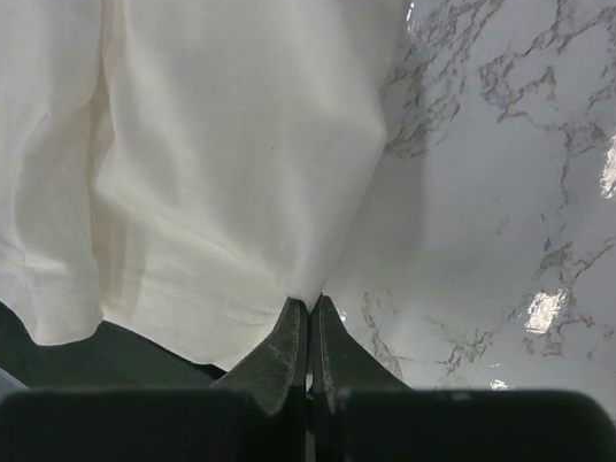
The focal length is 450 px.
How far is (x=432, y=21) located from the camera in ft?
0.431

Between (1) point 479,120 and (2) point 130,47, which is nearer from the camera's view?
(1) point 479,120

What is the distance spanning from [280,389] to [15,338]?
1.110 feet

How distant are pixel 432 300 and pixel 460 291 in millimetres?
11

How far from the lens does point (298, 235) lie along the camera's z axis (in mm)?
152

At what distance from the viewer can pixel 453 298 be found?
0.518ft

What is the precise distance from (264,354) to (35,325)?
0.137 m

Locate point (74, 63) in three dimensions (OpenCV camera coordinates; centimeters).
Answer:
(-8.5, -6.1, 16.5)

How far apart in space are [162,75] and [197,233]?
2.25 inches

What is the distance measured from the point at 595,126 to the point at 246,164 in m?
0.107

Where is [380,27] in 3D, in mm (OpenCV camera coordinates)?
(22, -60, 134)

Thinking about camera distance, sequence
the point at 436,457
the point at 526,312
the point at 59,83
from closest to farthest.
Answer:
the point at 436,457 → the point at 526,312 → the point at 59,83

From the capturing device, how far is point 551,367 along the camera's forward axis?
0.489 ft

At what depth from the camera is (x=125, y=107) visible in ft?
0.544

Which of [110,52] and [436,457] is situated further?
[110,52]

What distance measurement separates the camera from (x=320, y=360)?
9.1 cm

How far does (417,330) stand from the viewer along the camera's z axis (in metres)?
0.170

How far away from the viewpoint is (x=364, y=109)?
13.7 centimetres

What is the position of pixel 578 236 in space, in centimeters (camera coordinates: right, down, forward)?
(8.1, 0.2, 13.1)

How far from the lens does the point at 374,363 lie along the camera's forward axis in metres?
0.088

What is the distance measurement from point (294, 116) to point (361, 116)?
2.3 cm

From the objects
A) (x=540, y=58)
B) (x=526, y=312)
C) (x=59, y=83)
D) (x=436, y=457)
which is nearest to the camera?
(x=436, y=457)
